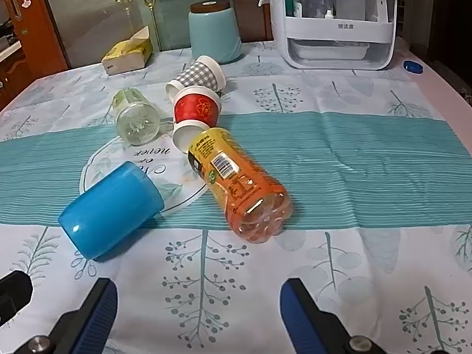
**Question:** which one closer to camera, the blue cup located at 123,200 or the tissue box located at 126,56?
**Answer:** The blue cup.

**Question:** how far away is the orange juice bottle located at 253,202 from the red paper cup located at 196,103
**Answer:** 19.0 cm.

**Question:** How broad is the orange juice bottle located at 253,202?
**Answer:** 5.2 cm.

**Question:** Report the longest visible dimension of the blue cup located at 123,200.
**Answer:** 9.9 cm.

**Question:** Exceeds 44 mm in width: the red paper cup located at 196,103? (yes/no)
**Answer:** Yes.

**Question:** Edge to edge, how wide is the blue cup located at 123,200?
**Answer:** 6.3 cm.

